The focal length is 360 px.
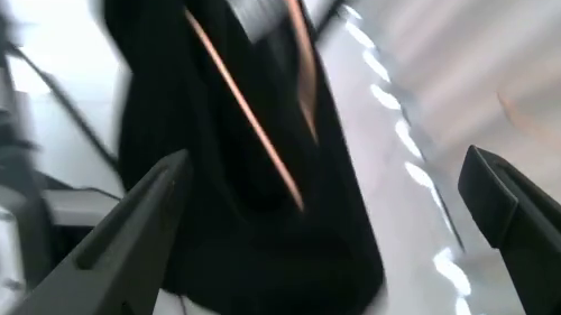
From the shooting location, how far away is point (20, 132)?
1.180ft

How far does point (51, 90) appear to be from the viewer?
3.525 feet

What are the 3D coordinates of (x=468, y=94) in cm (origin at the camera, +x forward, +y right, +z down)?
(115.0, 61.3, -20.6)

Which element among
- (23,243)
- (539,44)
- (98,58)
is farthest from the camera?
(98,58)

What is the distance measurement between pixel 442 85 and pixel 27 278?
126.1 cm

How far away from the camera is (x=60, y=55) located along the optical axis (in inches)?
44.52

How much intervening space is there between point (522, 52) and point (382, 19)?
2.025 ft

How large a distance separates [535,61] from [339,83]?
0.72m

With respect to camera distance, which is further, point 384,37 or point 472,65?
point 384,37

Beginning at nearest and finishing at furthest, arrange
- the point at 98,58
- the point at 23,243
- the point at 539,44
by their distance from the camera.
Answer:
the point at 23,243 < the point at 539,44 < the point at 98,58

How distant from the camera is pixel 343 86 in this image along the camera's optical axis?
1.53 m

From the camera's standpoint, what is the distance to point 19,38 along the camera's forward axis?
111.1cm

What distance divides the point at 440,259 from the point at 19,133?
1302mm

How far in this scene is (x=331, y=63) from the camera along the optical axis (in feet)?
5.11

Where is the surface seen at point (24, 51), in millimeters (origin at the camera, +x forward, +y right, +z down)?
(1099, -748, -312)

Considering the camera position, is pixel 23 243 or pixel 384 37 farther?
pixel 384 37

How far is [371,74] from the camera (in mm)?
1566

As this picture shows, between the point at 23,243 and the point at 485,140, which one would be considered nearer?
the point at 23,243

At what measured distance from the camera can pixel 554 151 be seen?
0.92 meters

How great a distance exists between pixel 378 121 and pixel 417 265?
59.3 centimetres

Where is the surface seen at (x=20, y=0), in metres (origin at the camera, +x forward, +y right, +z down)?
(1.160, -0.798, -0.483)

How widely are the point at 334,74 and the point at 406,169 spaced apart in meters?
0.50

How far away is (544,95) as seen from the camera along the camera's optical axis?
933 mm
